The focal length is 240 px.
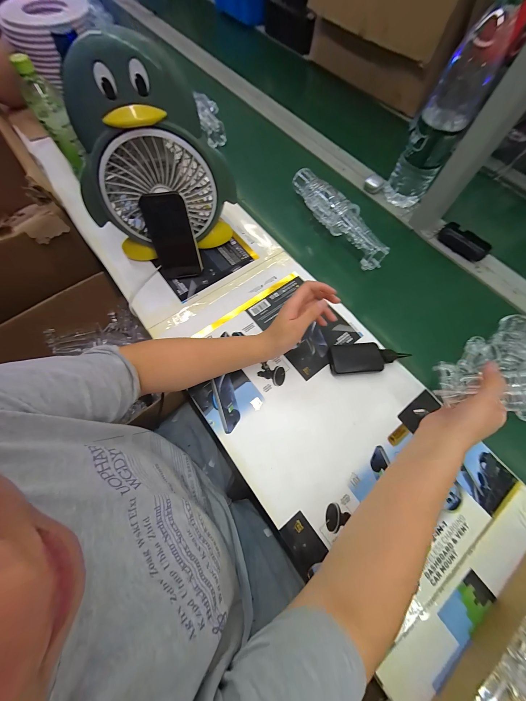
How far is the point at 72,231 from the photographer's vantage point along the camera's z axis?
0.59 m

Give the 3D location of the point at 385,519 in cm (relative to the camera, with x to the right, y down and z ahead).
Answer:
(14.2, 19.7, 28.3)

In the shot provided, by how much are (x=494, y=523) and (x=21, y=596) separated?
0.55 m

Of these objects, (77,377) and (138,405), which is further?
(138,405)

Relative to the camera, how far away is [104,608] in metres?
0.19

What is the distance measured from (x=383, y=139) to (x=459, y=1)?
362mm

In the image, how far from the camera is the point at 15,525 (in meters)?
0.19

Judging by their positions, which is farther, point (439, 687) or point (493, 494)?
point (493, 494)

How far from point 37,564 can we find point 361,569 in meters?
0.30

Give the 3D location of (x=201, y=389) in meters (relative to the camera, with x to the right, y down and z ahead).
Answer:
(-0.105, 0.068, 0.419)

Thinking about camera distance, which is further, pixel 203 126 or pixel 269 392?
pixel 203 126

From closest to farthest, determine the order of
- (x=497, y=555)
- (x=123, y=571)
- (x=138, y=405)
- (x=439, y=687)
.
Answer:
1. (x=123, y=571)
2. (x=439, y=687)
3. (x=497, y=555)
4. (x=138, y=405)

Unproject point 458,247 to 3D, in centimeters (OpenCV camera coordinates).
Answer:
(45.1, -23.7, 56.1)

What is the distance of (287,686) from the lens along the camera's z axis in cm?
18.3

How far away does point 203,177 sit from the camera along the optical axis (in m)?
0.42

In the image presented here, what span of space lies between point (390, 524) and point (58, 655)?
0.30 metres

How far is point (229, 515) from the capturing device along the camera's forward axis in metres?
0.46

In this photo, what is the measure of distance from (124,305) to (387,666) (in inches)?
35.57

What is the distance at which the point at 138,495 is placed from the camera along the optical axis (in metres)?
0.26

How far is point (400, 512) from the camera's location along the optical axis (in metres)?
0.28

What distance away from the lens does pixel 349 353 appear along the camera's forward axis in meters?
0.44

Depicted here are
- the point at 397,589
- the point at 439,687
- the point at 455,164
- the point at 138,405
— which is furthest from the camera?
the point at 138,405

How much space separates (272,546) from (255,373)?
343 mm
